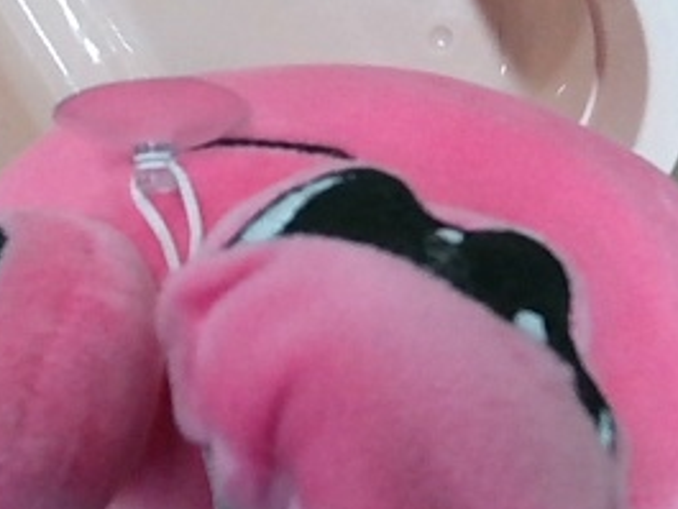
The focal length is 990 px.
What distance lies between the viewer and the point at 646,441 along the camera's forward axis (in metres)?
0.213

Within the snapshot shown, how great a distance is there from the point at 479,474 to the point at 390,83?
0.120m

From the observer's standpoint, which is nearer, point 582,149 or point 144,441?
point 144,441

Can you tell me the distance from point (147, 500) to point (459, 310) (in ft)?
0.226

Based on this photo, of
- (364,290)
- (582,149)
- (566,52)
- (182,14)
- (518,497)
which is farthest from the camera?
(182,14)

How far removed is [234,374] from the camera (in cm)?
16.1

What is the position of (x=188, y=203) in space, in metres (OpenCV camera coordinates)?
(-0.031, -0.010, 0.203)

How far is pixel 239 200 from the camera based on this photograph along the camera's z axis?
0.678ft

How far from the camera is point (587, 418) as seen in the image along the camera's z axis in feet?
0.517

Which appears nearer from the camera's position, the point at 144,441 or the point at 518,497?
the point at 518,497

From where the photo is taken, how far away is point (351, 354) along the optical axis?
0.158m

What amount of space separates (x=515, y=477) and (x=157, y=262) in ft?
0.291

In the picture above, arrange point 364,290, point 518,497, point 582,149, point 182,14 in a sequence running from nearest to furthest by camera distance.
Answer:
point 518,497
point 364,290
point 582,149
point 182,14

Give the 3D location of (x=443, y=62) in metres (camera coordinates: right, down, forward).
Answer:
(0.041, -0.075, 0.393)

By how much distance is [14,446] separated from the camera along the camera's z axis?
157 millimetres

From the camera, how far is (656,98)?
26.3cm

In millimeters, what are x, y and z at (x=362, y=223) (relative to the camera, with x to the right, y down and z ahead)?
(4, -5, 179)

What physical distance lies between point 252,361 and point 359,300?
2.0 cm

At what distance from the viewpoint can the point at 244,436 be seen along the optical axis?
0.514ft

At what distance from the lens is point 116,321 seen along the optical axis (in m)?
0.179

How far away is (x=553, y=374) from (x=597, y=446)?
0.043 ft

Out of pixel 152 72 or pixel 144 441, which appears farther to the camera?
pixel 152 72

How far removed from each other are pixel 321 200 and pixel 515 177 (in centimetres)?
6.5
